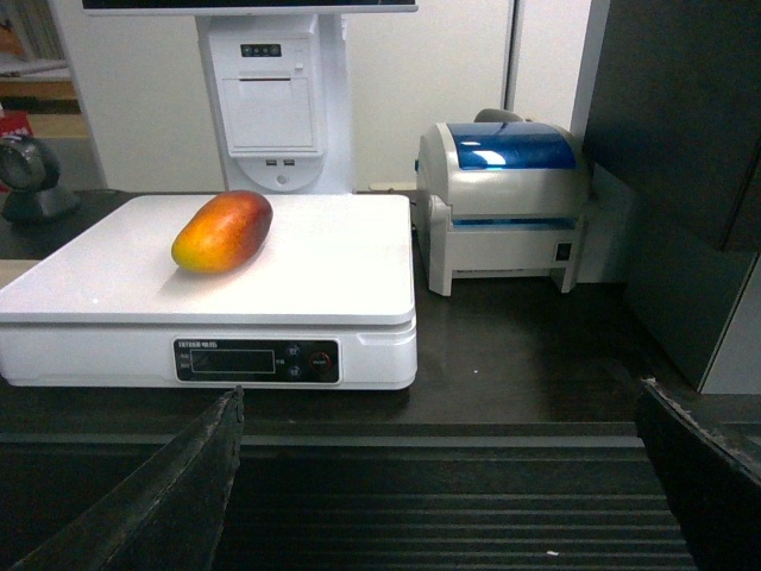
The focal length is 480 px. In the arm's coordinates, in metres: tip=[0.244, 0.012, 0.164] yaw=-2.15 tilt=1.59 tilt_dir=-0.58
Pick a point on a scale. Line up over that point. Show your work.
Scale: at (246, 330)
Spot straight below the gripper: below the image
Offset right in the image ≈ -0.122 m
Offset up in the image ≈ 0.237 m
Image right, in the arm's axes = (cos(yaw), sin(yaw)) = (cos(-2.15), sin(-2.15)) = (-0.547, -0.837)
Image up, in the arm's axes = (-sin(yaw), cos(yaw)) = (0.837, -0.547)
Move = offset right × image right + offset up × image up = -0.122 × (-0.547, -0.837) + 0.237 × (0.837, -0.547) = (0.265, -0.028) m
Goal = tip + move = (0.244, 0.012) + (0.265, -0.028) = (0.509, -0.016) m
Distance to move = √(0.265² + (-0.028)²) = 0.266 m
Lined up before the move (within 0.02 m)? 0.266 ≥ 0.02, so no
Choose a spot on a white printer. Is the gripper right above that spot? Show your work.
White printer: at (503, 187)
Spot straight below the gripper: below the image
Offset right in the image ≈ 0.104 m
Offset up in the image ≈ 0.416 m
Image right, in the arm's axes = (cos(yaw), sin(yaw)) = (cos(-2.15), sin(-2.15)) = (-0.547, -0.837)
Image up, in the arm's axes = (-sin(yaw), cos(yaw)) = (0.837, -0.547)
Move = offset right × image right + offset up × image up = 0.104 × (-0.547, -0.837) + 0.416 × (0.837, -0.547) = (0.291, -0.315) m
Goal = tip + move = (0.244, 0.012) + (0.291, -0.315) = (0.535, -0.303) m
Distance to move = √(0.291² + (-0.315)²) = 0.429 m
Lined up (within 0.02 m)? 0.429 ≥ 0.02, so no
